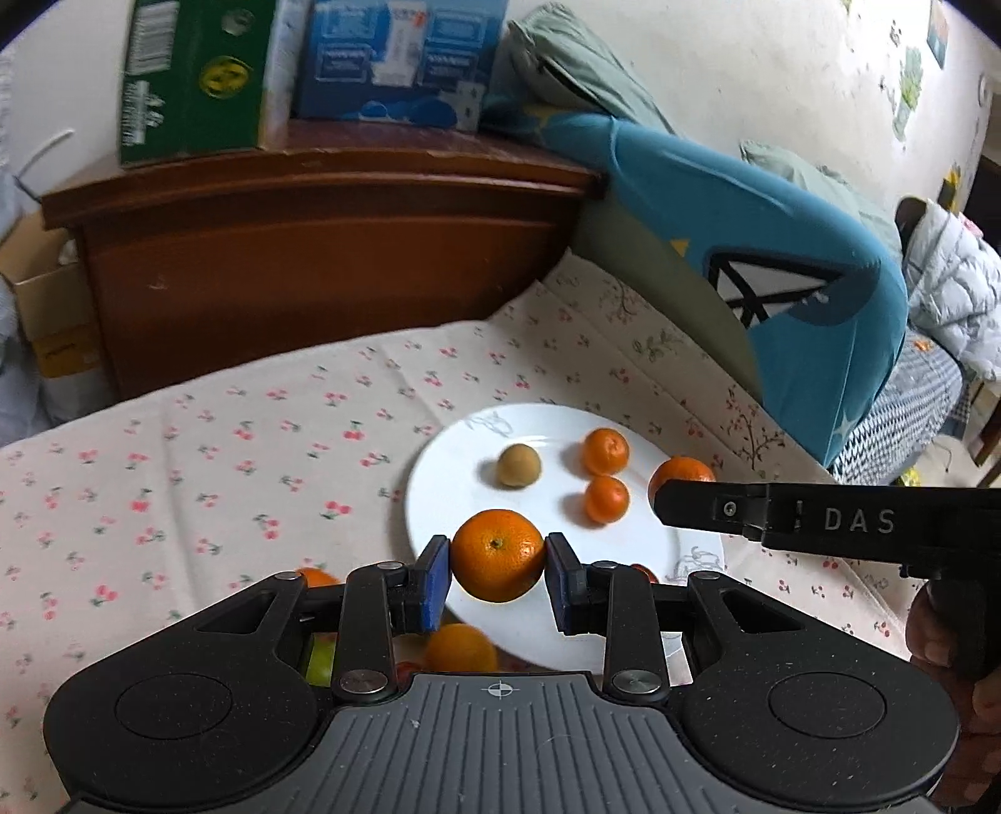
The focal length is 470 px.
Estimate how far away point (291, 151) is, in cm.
26.3
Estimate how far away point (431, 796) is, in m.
0.039
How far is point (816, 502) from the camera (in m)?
0.101
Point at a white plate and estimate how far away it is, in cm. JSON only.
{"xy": [453, 484], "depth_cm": 28.7}
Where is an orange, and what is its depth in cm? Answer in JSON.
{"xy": [498, 552], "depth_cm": 14.0}
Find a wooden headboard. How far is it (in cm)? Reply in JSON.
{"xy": [356, 230], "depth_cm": 34.4}
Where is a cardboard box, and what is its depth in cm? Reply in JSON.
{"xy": [376, 61], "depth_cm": 41.8}
